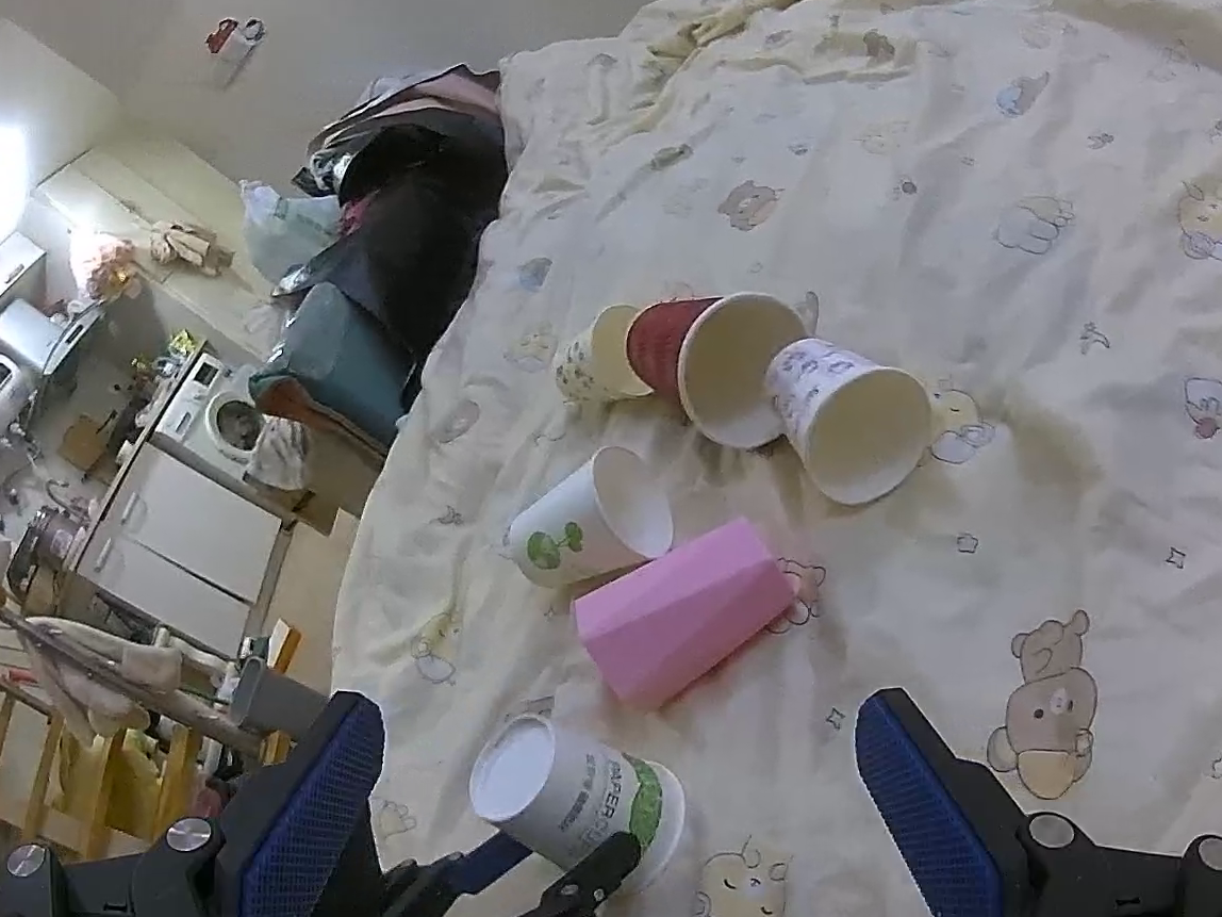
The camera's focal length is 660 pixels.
Scanning this image left to right, as in English, would you reach the patterned white cup seen at (855, 414) after or before the centre?
[A] before
[B] after
Answer:
[B] after
Which side of the patterned white cup seen at (855, 414) would I tap, left or right as seen in the image, to move it closer to the red cup seen at (659, 328)?
[A] right
[B] left
Answer:
[A] right
